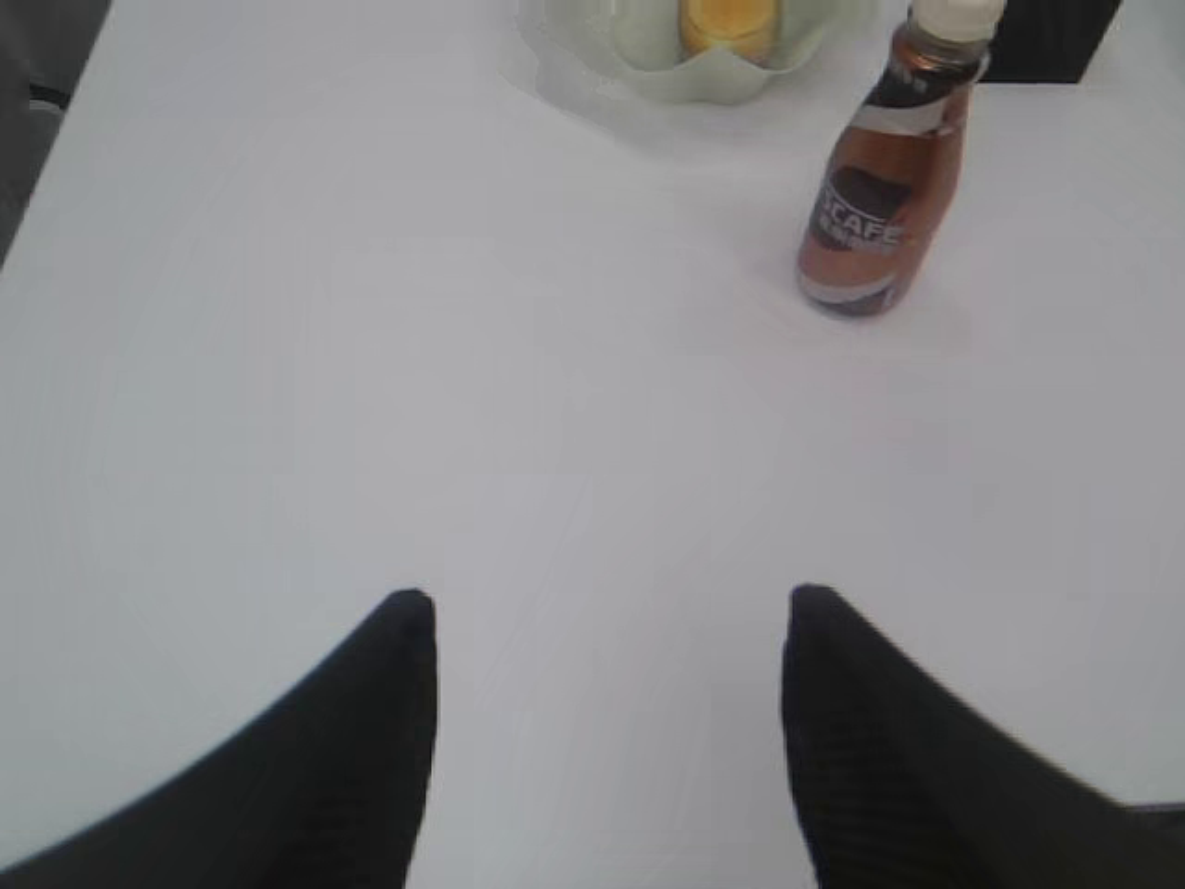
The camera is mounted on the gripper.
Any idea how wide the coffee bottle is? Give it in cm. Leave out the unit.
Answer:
5.3
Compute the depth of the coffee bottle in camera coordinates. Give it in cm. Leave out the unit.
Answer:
37.5
